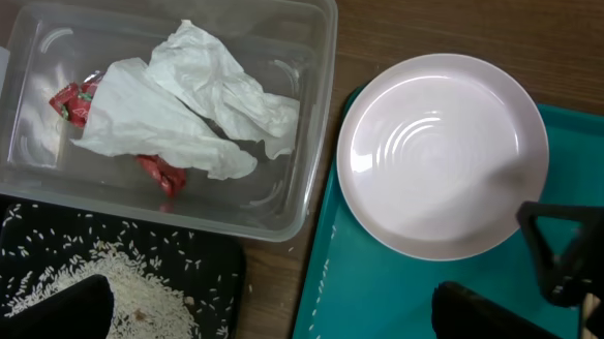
can u tell if the teal tray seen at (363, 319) is left or right of gripper
Answer:
right
State the distance between the gripper fingertips and the white bowl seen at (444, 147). Give it in inches. Roughly is fine.
Answer:
around 11 inches
As seen by the hand camera, should the hand move up or down to line up on the teal tray?
Answer:
down
What advance is still needed to bring the fingertips level with the teal tray? Give it in inches. Roughly is fine.
Answer:
around 6 inches
